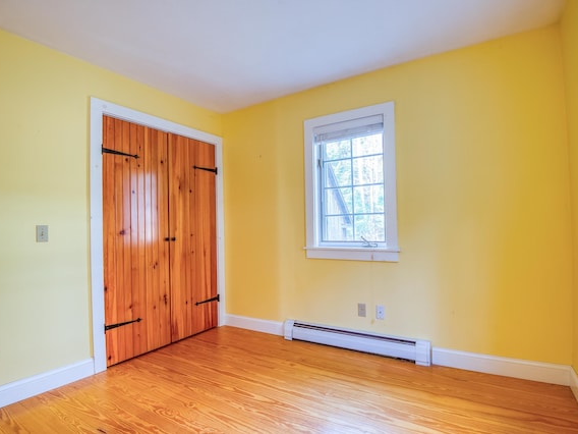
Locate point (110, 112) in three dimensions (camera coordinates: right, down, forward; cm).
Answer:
(-144, -84, 254)

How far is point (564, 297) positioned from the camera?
1998 millimetres

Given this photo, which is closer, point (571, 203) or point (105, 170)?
point (571, 203)

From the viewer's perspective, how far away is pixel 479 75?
2.25 metres

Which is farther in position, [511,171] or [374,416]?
[511,171]

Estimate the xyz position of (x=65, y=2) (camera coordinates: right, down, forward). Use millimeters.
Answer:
(-1260, -1209, 1789)

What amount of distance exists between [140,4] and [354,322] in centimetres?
275

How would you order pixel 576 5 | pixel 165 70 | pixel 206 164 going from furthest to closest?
1. pixel 206 164
2. pixel 165 70
3. pixel 576 5

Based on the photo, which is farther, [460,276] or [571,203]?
[460,276]

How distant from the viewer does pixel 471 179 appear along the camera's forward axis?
2.27 m

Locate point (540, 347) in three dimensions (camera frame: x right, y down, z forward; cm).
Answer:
(168, 87, 206)

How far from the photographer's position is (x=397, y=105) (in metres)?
2.56

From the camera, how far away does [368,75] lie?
2692 mm

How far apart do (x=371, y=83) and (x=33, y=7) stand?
235 cm

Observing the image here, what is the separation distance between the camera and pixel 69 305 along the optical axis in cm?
229

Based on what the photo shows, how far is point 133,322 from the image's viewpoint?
2668 mm

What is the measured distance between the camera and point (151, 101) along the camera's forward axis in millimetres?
2877

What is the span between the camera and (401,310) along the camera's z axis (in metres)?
2.54

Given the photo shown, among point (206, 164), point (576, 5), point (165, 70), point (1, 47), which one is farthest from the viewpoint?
point (206, 164)

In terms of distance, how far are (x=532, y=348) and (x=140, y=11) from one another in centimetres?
329

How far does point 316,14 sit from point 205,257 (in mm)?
2446

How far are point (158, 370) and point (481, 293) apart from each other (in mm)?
2484

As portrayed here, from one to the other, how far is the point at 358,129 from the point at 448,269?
137 centimetres
